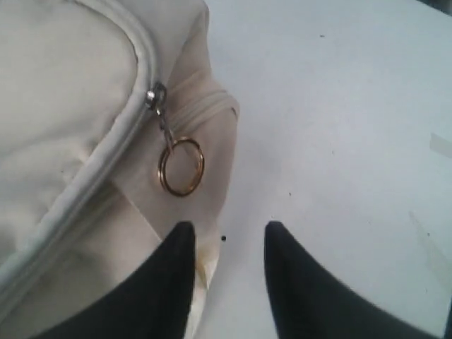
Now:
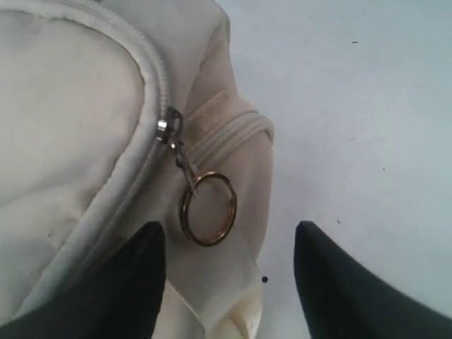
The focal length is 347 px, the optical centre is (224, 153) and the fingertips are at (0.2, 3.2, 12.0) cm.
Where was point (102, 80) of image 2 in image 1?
[104, 56]
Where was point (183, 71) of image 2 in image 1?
[169, 53]
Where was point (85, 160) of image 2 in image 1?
[87, 117]
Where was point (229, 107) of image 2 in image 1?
[204, 86]
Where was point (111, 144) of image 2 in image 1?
[110, 106]
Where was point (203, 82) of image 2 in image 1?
[184, 63]
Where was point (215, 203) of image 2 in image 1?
[187, 163]
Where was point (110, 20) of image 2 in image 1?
[113, 6]
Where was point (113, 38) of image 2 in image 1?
[114, 21]
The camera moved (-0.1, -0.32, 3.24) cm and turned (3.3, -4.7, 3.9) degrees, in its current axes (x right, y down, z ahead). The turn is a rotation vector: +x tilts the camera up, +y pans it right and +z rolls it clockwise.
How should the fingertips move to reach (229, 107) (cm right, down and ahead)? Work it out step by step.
In image 1: (204, 86)
Lens distortion: small
Without the rotation = (204, 86) rotated by (-3.3, 4.7, -3.9) degrees = (229, 107)
Shift in x = 229 − 229 = 0 px, too small to triangulate
Depth ≈ 15.4 cm
Right of the camera = (x − centre x) × depth / focal length = (229 − 224) × 15.4 / 347 = 0.2 cm
Down from the camera = (y − centre y) × depth / focal length = (107 − 153) × 15.4 / 347 = -2.0 cm
From the fingertips = (right, down, depth) − fingertips = (0.2, -2.0, 15.4) − (0.2, 3.2, 12.0) = (0.0, -5.2, 3.4) cm
Between the fingers? no
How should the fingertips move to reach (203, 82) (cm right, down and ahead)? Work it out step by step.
In image 1: (184, 63)
Lens distortion: small
Without the rotation = (184, 63) rotated by (-3.3, 4.7, -3.9) degrees = (208, 86)
Shift in x = 208 − 203 = 5 px, too small to triangulate
Depth ≈ 15.3 cm
Right of the camera = (x − centre x) × depth / focal length = (203 − 224) × 15.3 / 347 = -0.9 cm
Down from the camera = (y − centre y) × depth / focal length = (82 − 153) × 15.3 / 347 = -3.1 cm
From the fingertips = (right, down, depth) − fingertips = (-0.9, -3.1, 15.3) − (0.2, 3.2, 12.0) = (-1.1, -6.3, 3.3) cm
Between the fingers? no
